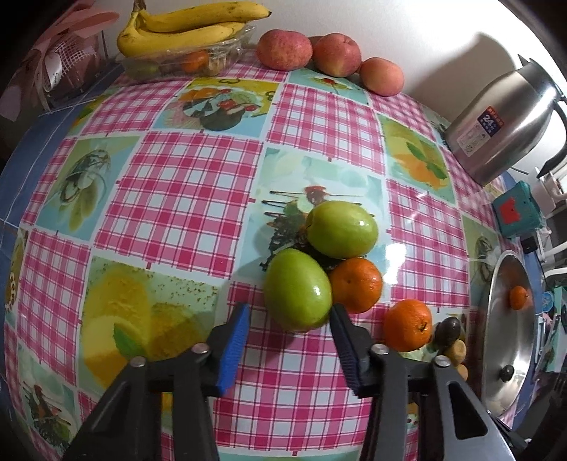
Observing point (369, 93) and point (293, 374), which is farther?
point (369, 93)

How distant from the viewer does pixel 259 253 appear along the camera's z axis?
0.151m

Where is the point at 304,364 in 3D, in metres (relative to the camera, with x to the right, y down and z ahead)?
(0.012, 0.078, 0.134)

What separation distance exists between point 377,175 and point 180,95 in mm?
240

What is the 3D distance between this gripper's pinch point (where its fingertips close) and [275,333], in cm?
2.3

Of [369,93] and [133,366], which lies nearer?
[133,366]

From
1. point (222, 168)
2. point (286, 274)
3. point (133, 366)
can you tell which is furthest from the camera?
point (222, 168)

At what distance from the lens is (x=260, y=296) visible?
14.3 centimetres

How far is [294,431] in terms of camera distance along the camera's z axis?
0.115m

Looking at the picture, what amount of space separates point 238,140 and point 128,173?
0.351ft

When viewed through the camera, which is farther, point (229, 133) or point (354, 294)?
point (229, 133)

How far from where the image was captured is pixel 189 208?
15.1cm

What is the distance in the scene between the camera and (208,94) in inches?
7.48

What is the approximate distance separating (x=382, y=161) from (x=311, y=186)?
3.73 inches

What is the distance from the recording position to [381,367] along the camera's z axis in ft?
0.212

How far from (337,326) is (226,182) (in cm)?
13.2

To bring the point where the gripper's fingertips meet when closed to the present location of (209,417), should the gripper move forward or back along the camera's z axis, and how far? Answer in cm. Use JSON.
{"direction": "back", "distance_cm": 8.4}

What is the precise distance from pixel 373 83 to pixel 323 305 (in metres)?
0.328

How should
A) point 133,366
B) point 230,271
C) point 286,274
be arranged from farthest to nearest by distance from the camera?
point 230,271, point 286,274, point 133,366

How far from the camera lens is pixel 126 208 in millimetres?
140

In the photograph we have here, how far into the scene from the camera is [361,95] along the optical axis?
244 mm

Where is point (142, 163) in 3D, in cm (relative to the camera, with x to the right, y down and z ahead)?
(-13.0, -7.8, 15.4)

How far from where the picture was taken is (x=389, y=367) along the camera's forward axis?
62 mm

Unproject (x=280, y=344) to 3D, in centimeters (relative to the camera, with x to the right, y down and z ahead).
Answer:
(-0.5, 6.3, 13.5)

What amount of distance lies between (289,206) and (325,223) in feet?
0.148

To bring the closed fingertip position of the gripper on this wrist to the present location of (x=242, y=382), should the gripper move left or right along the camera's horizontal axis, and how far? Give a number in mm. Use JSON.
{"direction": "left", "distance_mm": 29}

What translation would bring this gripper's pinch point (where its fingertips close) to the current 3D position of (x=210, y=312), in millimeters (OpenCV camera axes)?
(-50, 7, 3)
